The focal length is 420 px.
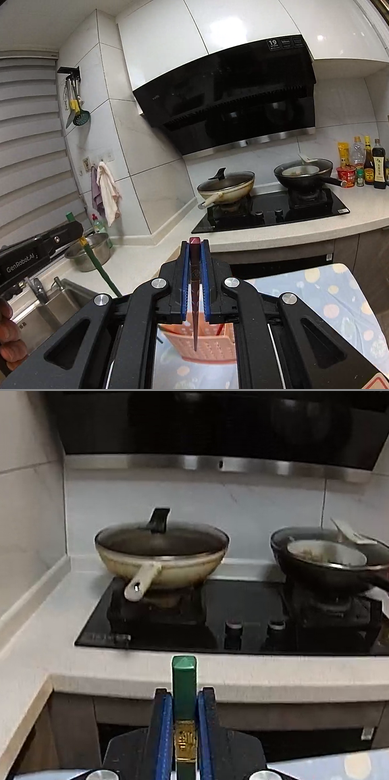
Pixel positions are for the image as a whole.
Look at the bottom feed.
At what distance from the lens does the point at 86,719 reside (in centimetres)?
79.1

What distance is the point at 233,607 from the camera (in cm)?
106.2

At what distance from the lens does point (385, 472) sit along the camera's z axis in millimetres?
1177

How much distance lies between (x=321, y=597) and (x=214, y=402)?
560 millimetres

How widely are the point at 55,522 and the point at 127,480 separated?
0.250m

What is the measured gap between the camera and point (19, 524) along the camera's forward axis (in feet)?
2.961

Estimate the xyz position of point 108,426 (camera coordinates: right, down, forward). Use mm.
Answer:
(-227, -424, 1035)

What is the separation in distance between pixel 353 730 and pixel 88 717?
552 millimetres

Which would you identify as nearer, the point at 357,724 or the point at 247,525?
the point at 357,724

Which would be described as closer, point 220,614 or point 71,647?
point 71,647

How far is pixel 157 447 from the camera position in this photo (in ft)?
3.587

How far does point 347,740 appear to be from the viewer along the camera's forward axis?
80.6cm

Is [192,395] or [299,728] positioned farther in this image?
[192,395]

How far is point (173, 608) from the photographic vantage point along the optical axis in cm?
100.3

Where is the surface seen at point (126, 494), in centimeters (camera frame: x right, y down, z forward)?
(-20.3, -27.6, 122.0)

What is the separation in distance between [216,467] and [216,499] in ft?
0.371

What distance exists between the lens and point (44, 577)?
1079 millimetres
